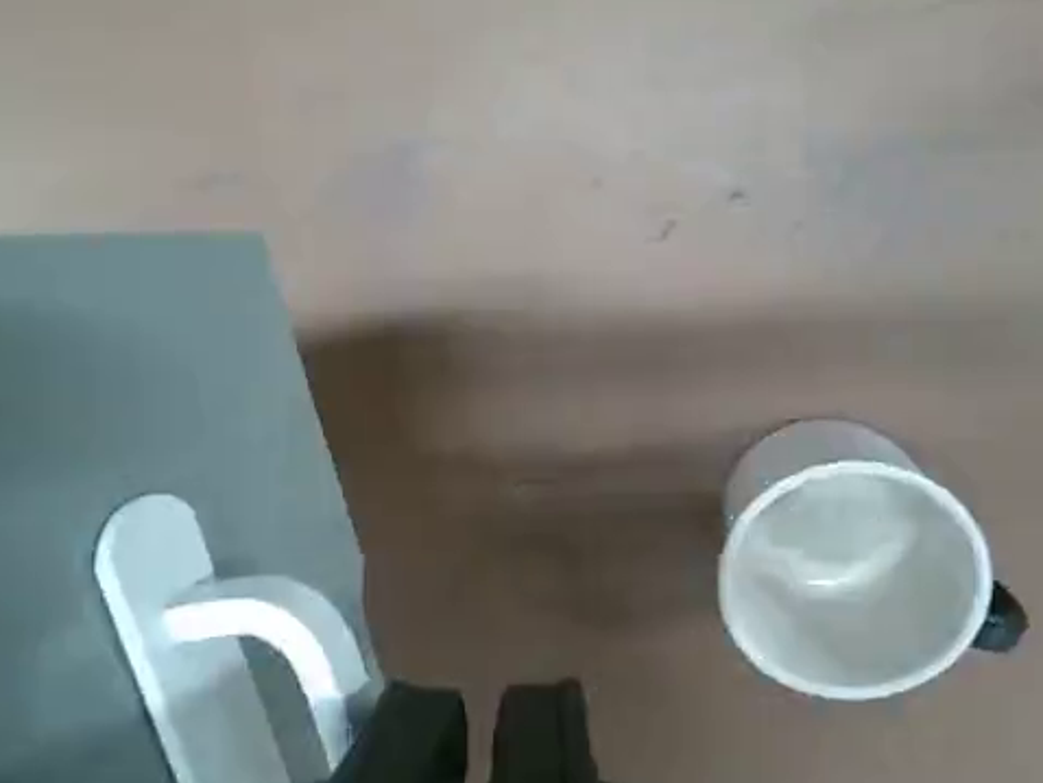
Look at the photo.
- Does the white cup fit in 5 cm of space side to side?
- nope
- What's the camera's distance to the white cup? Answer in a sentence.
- The camera sees the white cup at a depth of 39.0 cm.
